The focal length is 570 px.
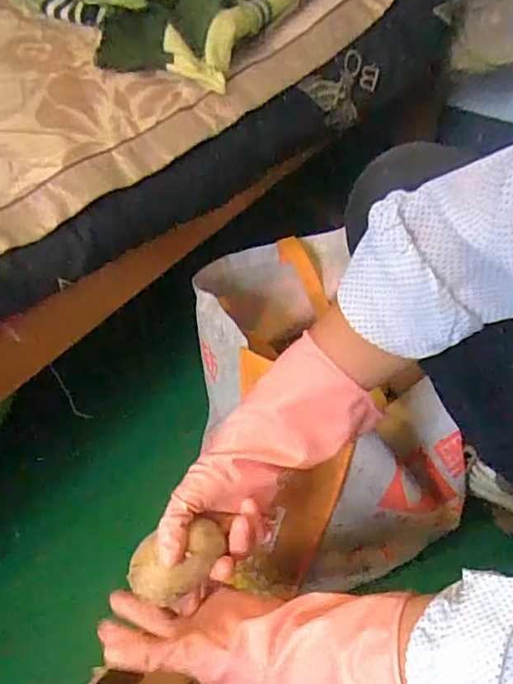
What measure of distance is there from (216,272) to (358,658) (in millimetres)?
586

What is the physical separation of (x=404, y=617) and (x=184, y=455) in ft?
1.933

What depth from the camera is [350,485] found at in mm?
607

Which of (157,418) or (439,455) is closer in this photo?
(439,455)

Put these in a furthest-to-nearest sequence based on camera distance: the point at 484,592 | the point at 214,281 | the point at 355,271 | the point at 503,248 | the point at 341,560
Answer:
1. the point at 214,281
2. the point at 341,560
3. the point at 355,271
4. the point at 503,248
5. the point at 484,592

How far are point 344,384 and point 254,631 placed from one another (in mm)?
201

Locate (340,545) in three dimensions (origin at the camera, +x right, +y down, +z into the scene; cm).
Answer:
(9.9, 24.3, 65.5)

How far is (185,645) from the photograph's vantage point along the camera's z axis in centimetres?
41.6

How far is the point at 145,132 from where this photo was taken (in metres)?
0.667

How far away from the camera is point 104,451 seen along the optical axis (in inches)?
33.96

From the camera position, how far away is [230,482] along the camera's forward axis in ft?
1.520

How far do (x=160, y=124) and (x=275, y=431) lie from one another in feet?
1.325

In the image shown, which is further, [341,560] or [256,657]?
[341,560]

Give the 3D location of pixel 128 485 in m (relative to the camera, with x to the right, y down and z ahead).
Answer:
(-0.201, 0.231, 0.891)

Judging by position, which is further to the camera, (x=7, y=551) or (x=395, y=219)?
(x=7, y=551)

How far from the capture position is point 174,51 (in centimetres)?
70.6

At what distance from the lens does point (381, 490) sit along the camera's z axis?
0.615 meters

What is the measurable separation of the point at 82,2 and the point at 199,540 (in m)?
0.685

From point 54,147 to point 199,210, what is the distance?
17.1cm

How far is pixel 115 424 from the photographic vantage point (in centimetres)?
86.2

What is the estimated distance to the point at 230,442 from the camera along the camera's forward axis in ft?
1.537

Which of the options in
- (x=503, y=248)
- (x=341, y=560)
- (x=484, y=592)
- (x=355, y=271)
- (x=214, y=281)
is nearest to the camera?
(x=484, y=592)

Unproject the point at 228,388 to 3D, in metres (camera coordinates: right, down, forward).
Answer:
(-0.034, 0.061, 0.705)
